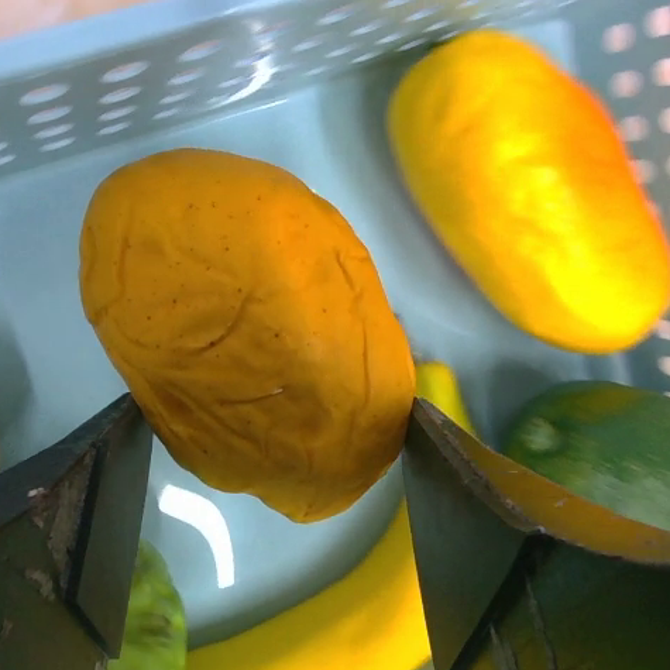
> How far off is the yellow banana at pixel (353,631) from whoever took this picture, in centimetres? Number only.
19.4
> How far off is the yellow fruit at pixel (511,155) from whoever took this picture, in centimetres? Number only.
16.1
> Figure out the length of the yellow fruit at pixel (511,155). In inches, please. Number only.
4.2
